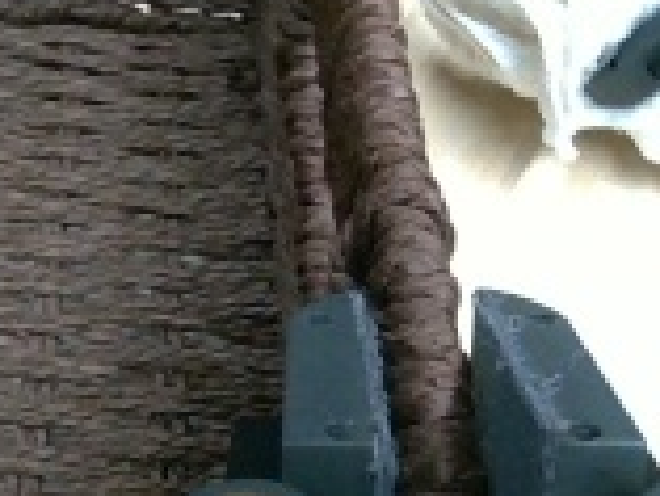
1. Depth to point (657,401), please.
Seen from the camera, point (657,401) lies at a depth of 24.2 cm.
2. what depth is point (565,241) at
Measured from the camera, point (565,241) is 27.2 cm away.
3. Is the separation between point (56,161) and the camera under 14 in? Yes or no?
yes
